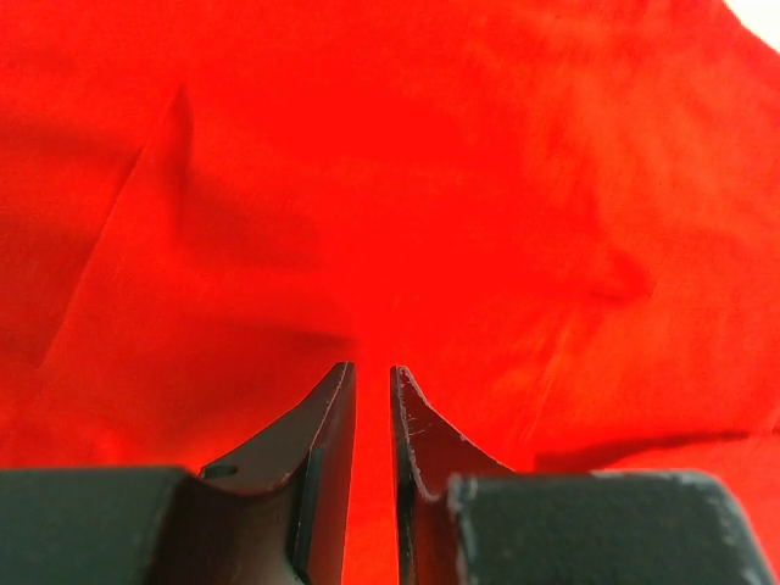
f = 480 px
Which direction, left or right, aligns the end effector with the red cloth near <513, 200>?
right
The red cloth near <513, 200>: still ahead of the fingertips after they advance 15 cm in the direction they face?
no
